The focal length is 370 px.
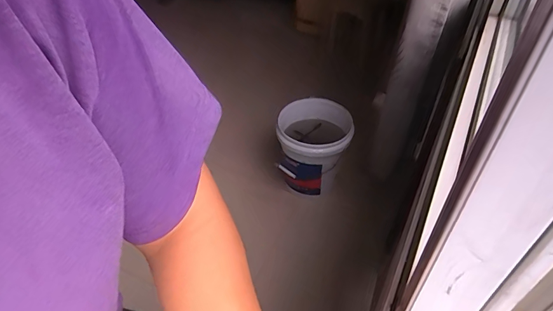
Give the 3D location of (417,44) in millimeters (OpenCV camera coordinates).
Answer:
(426, -336, 1129)

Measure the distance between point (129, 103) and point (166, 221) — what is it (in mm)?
97

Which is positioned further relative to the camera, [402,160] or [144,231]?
[402,160]

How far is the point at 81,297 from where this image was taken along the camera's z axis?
0.184m

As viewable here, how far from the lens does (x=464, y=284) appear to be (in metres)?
0.247

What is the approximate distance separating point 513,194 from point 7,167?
23.3 cm

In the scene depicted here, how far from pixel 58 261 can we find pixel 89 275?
0.067 ft

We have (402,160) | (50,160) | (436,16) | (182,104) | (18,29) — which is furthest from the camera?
(402,160)

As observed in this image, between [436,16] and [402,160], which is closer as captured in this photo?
[436,16]

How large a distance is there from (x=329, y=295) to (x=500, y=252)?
4.237 ft

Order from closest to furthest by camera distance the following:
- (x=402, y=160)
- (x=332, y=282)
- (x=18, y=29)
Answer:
(x=18, y=29), (x=332, y=282), (x=402, y=160)

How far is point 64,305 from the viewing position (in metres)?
0.175

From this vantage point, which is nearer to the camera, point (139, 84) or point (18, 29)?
point (18, 29)

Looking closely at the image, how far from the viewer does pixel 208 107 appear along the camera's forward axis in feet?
0.979

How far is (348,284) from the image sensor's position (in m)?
1.396

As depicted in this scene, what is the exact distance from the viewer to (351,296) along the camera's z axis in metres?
1.378

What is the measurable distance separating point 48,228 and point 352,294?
135.9 centimetres

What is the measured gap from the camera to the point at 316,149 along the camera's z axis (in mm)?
1290

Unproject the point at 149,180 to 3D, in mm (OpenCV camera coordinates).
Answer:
(-84, 17, 248)

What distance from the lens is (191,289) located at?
0.292m

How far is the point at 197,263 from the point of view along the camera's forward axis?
289 mm

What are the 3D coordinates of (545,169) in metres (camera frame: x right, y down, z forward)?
(0.124, 0.007, 0.172)

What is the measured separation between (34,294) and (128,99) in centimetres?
11.0
